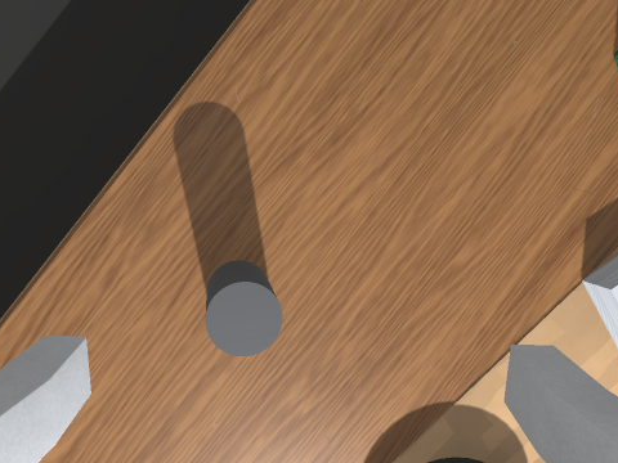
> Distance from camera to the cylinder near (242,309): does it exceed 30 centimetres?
no
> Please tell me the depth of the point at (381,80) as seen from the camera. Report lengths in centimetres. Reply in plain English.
Seen from the camera, the point at (381,80) lies at a depth of 27.3 centimetres.
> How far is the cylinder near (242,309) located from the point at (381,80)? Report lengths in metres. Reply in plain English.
distance from the cylinder near (242,309) to the point at (381,80) is roughly 0.135 metres
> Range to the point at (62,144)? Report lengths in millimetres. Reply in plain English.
From the viewpoint of this photo, the point at (62,144) is 511 millimetres away.
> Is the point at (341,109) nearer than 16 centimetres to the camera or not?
no
